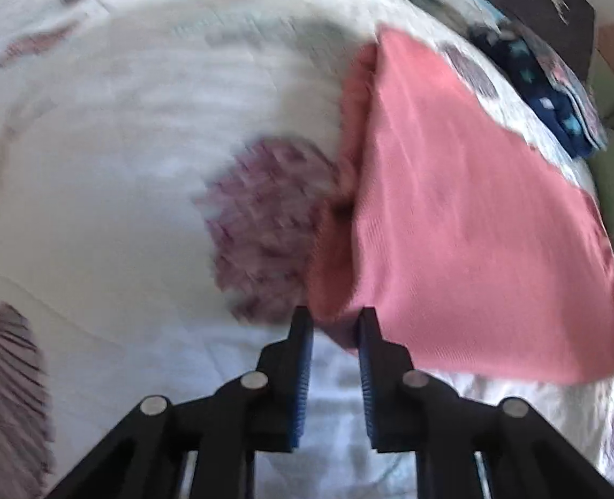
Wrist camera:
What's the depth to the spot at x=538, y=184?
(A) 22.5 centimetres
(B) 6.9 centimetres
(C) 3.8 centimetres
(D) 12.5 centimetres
A
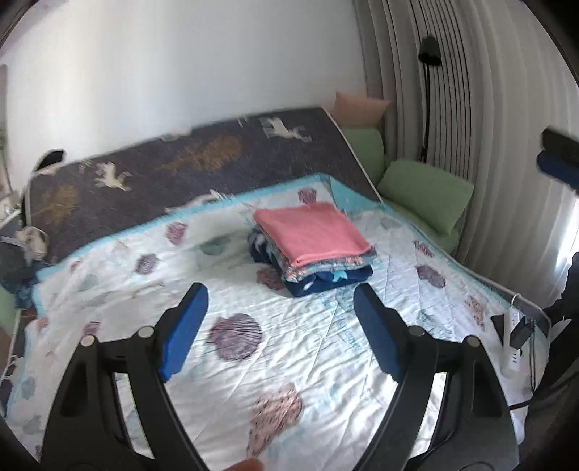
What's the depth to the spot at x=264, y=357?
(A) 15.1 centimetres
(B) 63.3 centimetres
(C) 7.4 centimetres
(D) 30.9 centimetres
D
